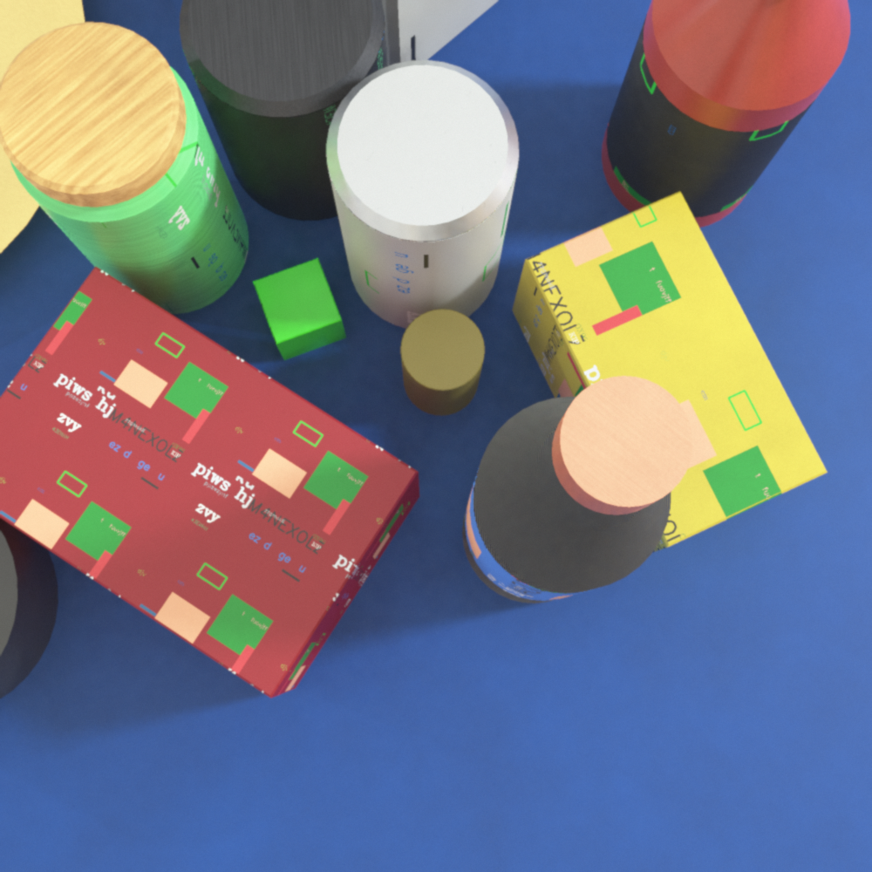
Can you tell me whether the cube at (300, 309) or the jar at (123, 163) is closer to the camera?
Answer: That would be the jar.
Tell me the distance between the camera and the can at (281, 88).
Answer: 398 mm, roughly.
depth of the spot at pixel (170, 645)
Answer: The camera is 472 mm from the spot at pixel (170, 645).
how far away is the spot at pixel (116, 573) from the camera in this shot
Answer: Somewhere near 402 mm.
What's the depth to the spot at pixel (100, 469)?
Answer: Roughly 408 mm.
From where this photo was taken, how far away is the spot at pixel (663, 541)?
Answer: It's about 414 mm away.
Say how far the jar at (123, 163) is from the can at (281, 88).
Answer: ~67 mm
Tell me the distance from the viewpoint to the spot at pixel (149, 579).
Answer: It's roughly 401 mm from the lens.
